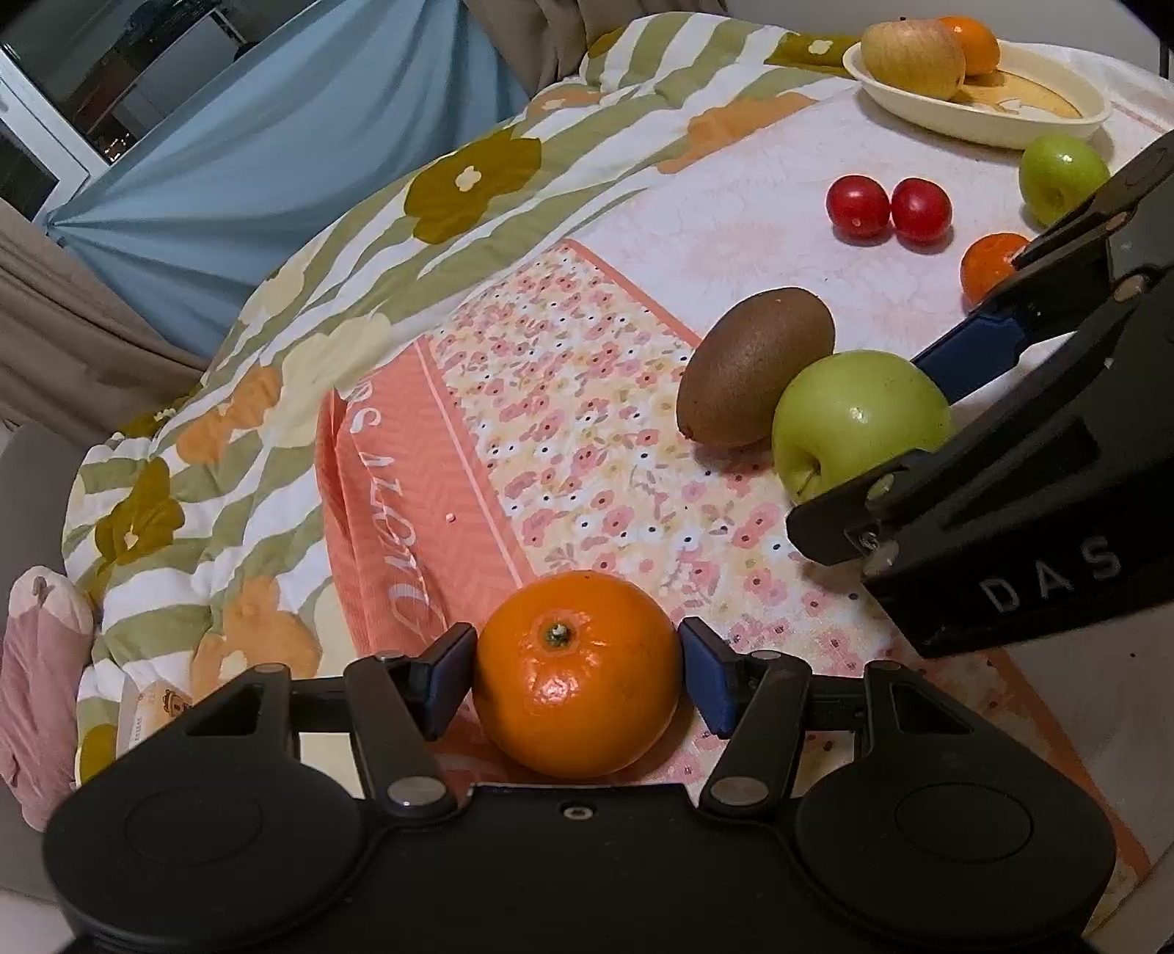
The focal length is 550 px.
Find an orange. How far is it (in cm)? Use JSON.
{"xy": [577, 677], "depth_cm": 12.1}
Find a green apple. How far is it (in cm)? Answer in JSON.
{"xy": [850, 412], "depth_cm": 12.4}
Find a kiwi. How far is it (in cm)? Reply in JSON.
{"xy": [735, 379], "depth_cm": 15.5}
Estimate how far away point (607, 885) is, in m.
0.046
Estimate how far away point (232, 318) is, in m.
1.190
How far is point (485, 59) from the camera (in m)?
1.042
